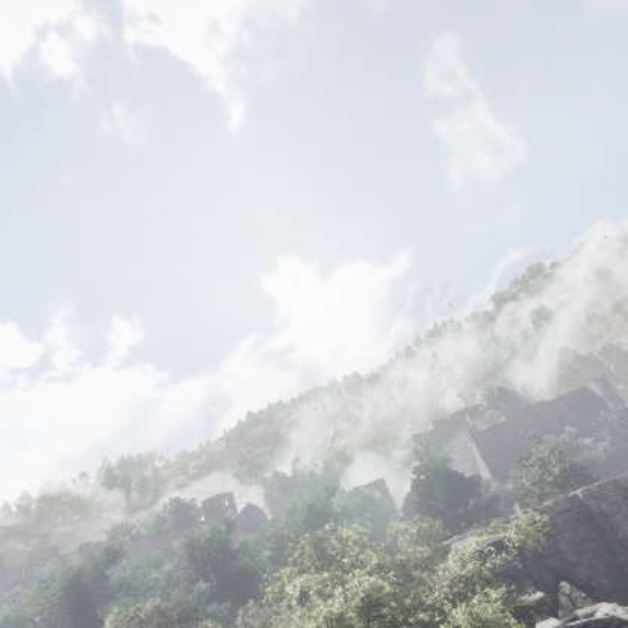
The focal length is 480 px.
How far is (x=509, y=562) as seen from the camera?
1230 centimetres

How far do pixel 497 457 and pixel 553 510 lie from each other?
50795 millimetres

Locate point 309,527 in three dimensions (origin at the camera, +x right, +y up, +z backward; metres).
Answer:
(-0.71, -19.92, -47.65)

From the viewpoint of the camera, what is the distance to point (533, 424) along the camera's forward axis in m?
65.0

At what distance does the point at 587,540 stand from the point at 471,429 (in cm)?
5065

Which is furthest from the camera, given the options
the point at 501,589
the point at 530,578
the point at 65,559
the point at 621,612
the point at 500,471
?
the point at 500,471

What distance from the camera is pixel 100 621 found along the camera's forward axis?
33.4 meters

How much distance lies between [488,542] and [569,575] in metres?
5.86

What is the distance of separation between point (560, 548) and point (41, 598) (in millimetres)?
32553

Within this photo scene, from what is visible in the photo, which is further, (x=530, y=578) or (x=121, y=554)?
(x=121, y=554)

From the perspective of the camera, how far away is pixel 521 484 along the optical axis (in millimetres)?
54597

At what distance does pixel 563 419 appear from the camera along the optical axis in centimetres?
6457

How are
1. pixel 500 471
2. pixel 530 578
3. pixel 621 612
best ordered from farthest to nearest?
pixel 500 471, pixel 530 578, pixel 621 612

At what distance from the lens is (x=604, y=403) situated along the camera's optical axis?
71604 mm

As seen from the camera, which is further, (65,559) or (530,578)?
(65,559)

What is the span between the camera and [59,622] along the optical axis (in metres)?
32.5

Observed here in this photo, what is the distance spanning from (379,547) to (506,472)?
55.9 metres

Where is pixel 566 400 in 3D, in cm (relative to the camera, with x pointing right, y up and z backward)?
(3637, -1212, -7396)

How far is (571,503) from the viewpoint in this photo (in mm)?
17452

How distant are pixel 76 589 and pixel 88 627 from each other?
244cm

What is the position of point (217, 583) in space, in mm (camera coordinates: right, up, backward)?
(-8566, -22870, -43137)

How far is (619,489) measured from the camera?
17.2m

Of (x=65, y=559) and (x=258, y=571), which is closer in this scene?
(x=65, y=559)
